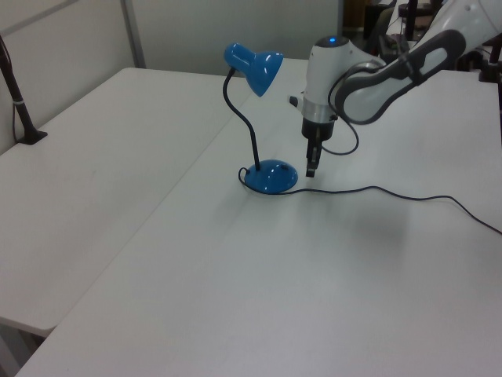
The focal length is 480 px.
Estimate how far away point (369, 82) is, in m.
0.91
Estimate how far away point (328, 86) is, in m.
1.02
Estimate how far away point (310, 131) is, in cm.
110.5
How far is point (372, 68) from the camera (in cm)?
96.9
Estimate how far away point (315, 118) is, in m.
1.07
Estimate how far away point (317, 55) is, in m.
0.99
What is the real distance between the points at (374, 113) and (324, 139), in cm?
19.3
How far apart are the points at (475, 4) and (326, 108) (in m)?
0.34
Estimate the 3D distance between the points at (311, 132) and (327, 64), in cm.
17.2
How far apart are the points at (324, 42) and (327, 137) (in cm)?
22.4
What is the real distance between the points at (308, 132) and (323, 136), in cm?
3.6
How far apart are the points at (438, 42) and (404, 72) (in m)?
0.08
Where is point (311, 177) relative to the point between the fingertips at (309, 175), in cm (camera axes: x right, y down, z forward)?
0.2, 0.4, -1.4
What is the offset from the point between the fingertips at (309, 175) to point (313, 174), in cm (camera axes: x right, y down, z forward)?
0.8, -0.2, -1.3
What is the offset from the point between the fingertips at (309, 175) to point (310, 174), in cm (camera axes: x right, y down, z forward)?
0.0, -0.2, -1.7
